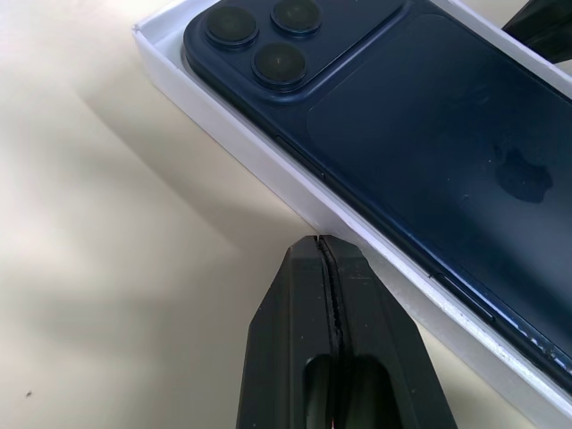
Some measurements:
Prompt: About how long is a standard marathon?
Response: A standard marathon is about 42.2 kilometres long.

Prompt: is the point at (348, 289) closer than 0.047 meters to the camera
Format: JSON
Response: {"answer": false}

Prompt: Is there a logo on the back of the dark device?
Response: Yes, there is an apple-shaped logo on its back.

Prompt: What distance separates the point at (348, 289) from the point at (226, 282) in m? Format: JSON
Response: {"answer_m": 0.042}

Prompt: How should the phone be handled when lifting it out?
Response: Gently by its edges, without squeezing hard.

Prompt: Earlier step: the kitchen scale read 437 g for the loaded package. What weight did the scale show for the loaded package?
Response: 437 g

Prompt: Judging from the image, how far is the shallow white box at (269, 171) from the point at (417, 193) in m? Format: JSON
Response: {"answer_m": 0.040}

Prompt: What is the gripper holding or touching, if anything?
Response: The closed black jaws seem to be at or against the side of the white box, but they aren't holding anything.

